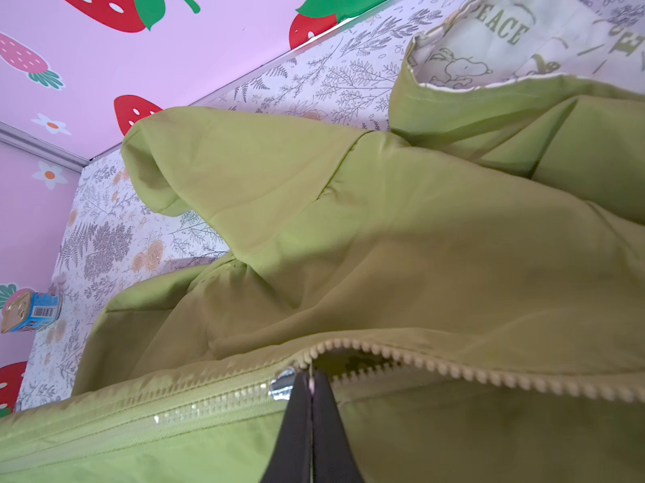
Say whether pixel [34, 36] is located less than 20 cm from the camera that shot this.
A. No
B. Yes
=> A
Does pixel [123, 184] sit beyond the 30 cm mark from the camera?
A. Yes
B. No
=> A
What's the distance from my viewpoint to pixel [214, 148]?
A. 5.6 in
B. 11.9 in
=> B
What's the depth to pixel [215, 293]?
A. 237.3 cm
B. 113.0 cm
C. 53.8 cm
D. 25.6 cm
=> D
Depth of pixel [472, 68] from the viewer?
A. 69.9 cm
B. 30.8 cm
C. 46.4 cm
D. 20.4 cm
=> D
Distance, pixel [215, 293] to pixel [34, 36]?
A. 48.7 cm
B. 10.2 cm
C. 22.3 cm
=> A
